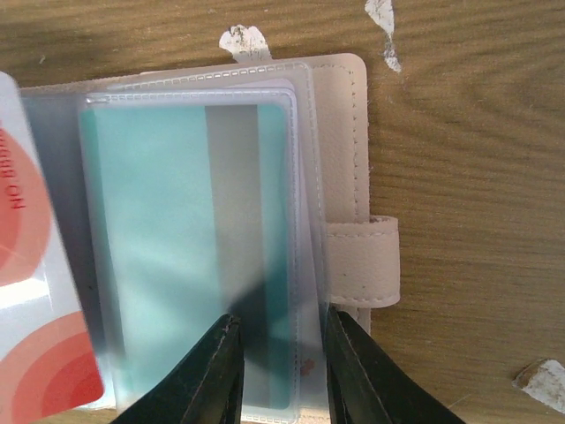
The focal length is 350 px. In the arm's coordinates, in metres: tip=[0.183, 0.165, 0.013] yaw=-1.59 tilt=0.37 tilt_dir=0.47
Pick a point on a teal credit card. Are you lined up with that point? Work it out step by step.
Teal credit card: at (189, 185)
Going straight down, the gripper lands at: (285, 332)
Gap right in the image ≈ -0.022 m
Gap up in the image ≈ 0.042 m
Image right, in the arm's axes = (cos(yaw), sin(yaw)) = (cos(-1.59), sin(-1.59)) = (-0.019, -1.000)
Image up, in the arm's axes = (-sin(yaw), cos(yaw)) = (1.000, -0.019)
Move = gap right * image right + gap up * image up = -0.022 * (-0.019, -1.000) + 0.042 * (1.000, -0.019) = (0.042, 0.021) m
New position = tip + move = (0.183, 0.165) + (0.042, 0.021) = (0.225, 0.186) m
Length of the move = sqrt(0.042^2 + 0.021^2) = 0.047 m
Lined up (within 0.02 m)? 0.047 >= 0.02, so no
